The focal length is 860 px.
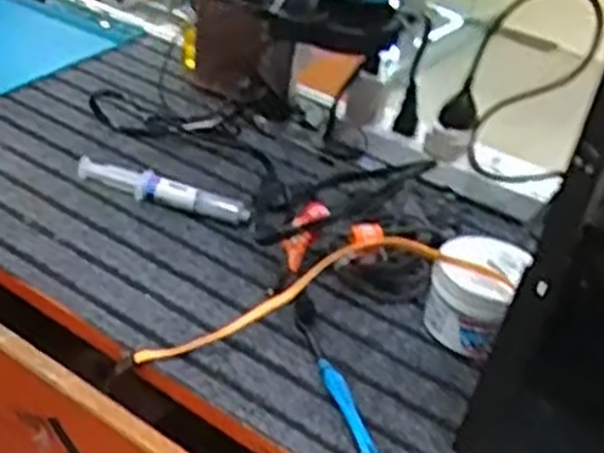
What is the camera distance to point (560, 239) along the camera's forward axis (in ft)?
1.33

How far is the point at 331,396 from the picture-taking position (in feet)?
1.88

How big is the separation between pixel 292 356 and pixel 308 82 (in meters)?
0.42

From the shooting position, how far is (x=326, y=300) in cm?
69.0

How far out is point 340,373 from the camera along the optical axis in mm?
598

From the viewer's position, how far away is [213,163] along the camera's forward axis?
0.85 metres

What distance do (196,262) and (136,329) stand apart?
0.09 metres

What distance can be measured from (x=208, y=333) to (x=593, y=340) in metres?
0.26

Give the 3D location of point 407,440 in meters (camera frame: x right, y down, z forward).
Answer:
(0.069, 0.141, 0.568)

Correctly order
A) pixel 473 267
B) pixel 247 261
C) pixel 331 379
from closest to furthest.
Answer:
pixel 331 379 → pixel 473 267 → pixel 247 261

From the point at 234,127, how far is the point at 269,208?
14.1cm

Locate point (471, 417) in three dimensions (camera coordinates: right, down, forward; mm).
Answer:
(94, 106, 486)

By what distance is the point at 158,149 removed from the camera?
88.1 cm

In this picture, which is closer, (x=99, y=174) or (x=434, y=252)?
(x=434, y=252)

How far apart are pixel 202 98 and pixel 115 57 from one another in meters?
0.14

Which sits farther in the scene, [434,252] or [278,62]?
[278,62]

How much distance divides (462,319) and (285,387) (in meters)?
0.14

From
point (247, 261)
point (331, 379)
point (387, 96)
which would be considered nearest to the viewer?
point (331, 379)

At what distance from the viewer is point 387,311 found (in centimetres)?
68.4

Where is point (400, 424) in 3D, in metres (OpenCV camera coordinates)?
(0.065, 0.132, 0.576)

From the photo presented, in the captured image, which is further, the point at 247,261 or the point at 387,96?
the point at 387,96

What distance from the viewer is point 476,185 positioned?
33.39 inches

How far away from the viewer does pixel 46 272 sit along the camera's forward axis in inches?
25.64
